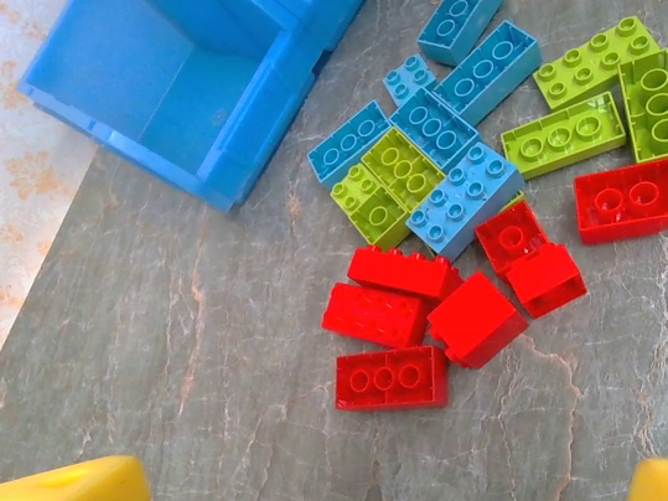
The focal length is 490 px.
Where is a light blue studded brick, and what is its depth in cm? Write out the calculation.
Location: (481, 185)
Edge pixels: (426, 243), (504, 159)
Size in the image = √((504 - 426)² + (243 - 159)²) = 115 px
Physical size ≈ 6.2 cm
Distance from the camera = focal length × physical size / size in the image = 490 × 6.2 / 115 = 26.4 cm
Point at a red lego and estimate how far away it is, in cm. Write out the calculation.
Location: (632, 201)
Edge pixels: (622, 167), (636, 238)
Size in the image = √((636 - 622)² + (238 - 167)²) = 72 px
Physical size ≈ 3.7 cm
Distance from the camera = focal length × physical size / size in the image = 490 × 3.7 / 72 = 25.2 cm
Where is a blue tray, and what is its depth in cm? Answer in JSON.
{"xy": [192, 87], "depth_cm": 50.2}
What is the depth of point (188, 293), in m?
0.415
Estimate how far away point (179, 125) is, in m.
0.493
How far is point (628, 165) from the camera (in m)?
0.268
